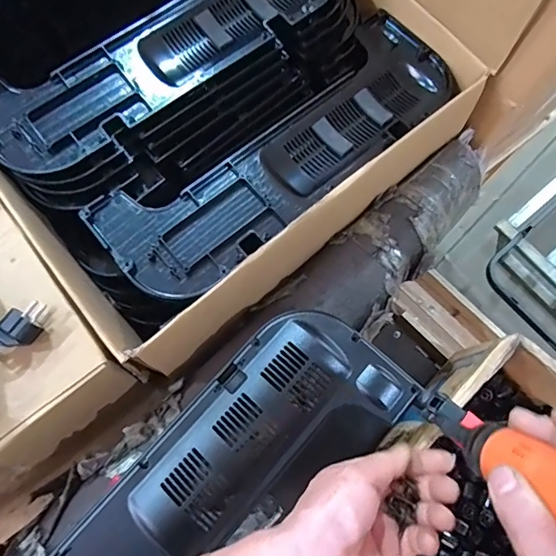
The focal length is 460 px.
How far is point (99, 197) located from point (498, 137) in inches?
22.06

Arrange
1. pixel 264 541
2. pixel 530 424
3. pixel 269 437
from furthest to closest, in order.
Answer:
pixel 269 437, pixel 264 541, pixel 530 424

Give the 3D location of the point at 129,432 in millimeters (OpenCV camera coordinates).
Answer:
(-160, 166, 502)

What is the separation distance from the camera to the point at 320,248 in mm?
601

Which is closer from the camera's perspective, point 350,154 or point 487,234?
point 350,154

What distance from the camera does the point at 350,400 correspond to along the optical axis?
18.78 inches

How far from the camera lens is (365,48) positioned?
0.620m

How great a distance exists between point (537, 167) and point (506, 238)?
0.399 meters

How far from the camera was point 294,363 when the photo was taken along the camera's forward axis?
0.479m

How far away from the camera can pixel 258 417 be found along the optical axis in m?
0.467

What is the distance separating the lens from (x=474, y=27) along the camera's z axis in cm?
63.5

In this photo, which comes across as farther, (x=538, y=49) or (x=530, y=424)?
(x=538, y=49)

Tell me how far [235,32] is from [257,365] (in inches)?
16.46

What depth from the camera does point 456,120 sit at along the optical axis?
597 millimetres

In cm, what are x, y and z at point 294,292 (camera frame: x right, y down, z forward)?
(2.0, 1.8, 56.5)

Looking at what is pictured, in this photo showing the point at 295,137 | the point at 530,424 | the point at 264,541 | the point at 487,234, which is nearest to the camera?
the point at 530,424

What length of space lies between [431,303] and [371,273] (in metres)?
0.275

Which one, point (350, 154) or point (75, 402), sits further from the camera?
point (350, 154)

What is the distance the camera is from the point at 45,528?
1.606 ft

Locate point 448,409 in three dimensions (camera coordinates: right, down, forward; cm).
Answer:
(17.0, 13.0, 46.0)

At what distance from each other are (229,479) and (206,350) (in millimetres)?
161

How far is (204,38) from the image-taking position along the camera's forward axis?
0.575 m

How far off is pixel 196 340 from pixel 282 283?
5.19 inches
